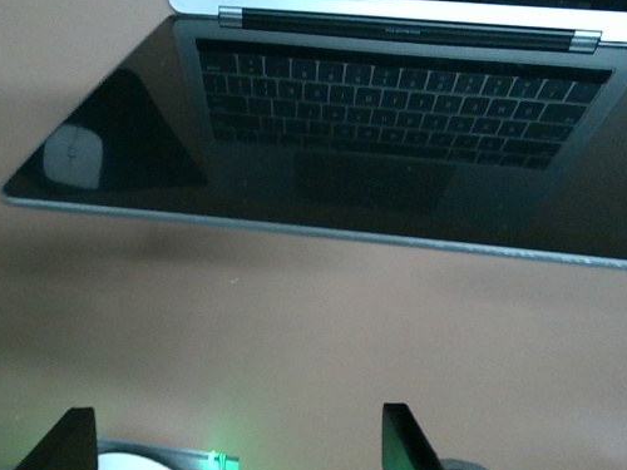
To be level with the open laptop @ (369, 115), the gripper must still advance 2.5 inches.
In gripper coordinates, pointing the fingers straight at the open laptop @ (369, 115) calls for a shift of 2.1 inches to the right and 4.3 inches up.
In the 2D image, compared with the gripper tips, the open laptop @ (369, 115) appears higher.
